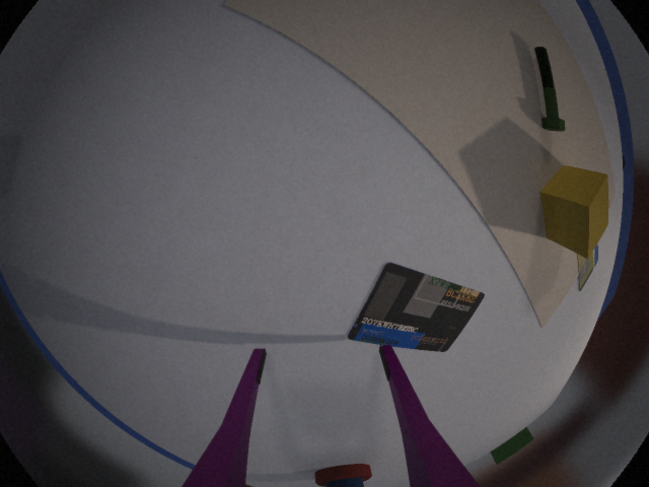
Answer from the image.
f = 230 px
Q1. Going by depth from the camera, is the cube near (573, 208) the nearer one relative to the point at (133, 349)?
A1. Yes

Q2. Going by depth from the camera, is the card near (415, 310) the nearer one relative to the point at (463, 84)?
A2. No

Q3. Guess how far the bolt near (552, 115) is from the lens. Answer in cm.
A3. 8.2 centimeters

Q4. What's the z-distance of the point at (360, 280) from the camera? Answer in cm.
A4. 11.9 centimeters

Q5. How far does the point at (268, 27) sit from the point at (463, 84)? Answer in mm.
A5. 100 millimeters

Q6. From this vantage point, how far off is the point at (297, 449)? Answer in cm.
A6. 19.5 centimeters

